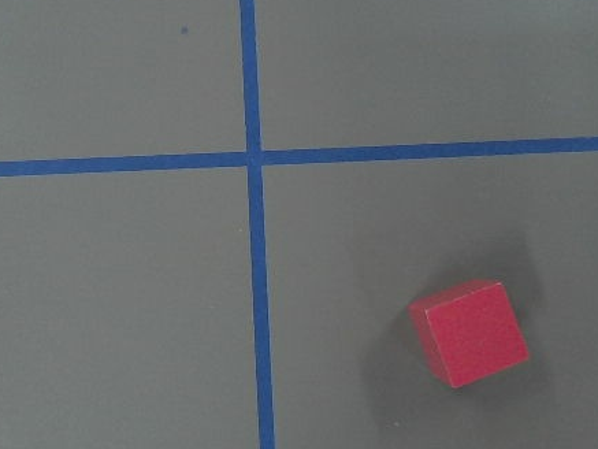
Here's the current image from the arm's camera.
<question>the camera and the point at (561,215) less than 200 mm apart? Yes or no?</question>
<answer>no</answer>
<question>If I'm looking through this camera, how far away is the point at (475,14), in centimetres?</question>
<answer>44.4 cm</answer>
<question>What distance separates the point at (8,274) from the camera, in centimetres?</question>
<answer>41.8 cm</answer>
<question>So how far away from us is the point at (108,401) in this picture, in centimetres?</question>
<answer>41.9 cm</answer>
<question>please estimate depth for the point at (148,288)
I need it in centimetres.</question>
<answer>42.3 cm</answer>
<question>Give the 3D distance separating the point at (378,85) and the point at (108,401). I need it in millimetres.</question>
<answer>279 mm</answer>
